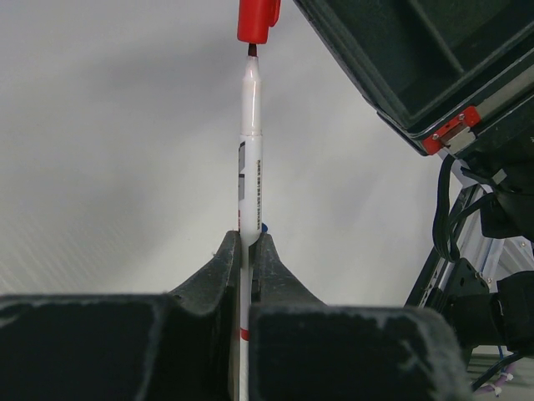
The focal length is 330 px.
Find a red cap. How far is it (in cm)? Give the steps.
Pixel: (259, 14)
Edges: (239, 19), (275, 22)
Apparent size = √((275 − 239)² + (22 − 19)²) = 36 px
True size ≈ 1.3 cm
Distance from the camera = focal length × true size ÷ apparent size = 330 × 1.3 ÷ 36 = 11.9 cm
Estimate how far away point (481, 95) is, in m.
0.108
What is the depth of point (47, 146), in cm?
28.6
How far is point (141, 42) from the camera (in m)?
0.372
